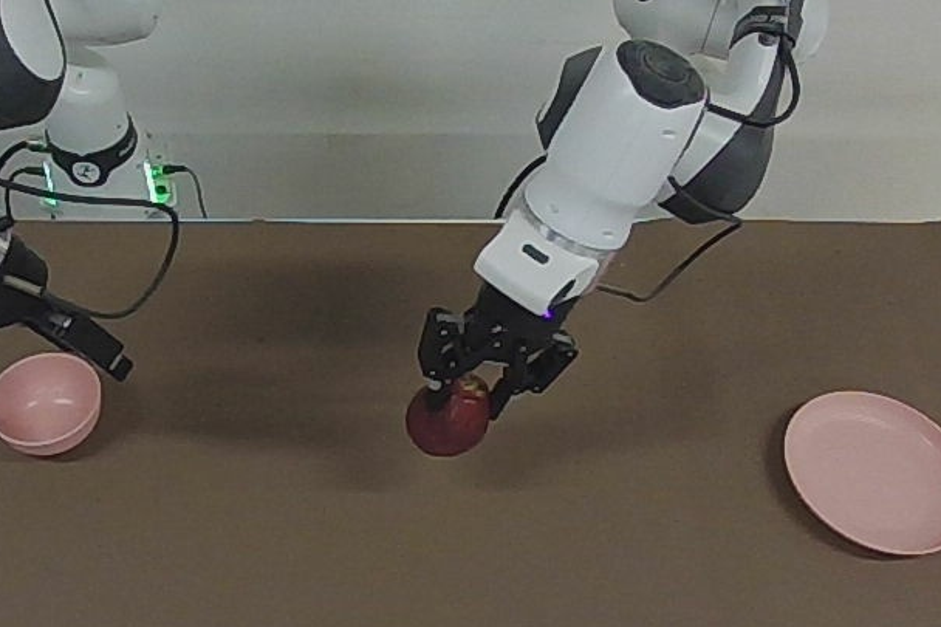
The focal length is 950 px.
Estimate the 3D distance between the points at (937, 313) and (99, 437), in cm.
100.8
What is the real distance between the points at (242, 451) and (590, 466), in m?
0.38
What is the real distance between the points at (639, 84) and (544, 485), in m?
0.48
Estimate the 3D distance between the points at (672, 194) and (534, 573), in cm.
39.7
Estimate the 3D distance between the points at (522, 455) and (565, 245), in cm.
37.2
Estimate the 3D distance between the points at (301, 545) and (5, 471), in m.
0.33
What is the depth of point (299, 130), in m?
1.92
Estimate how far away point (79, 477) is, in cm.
101.2
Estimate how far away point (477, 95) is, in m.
1.85
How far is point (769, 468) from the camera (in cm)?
101.9
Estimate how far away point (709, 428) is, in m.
1.05
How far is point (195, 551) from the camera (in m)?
0.96
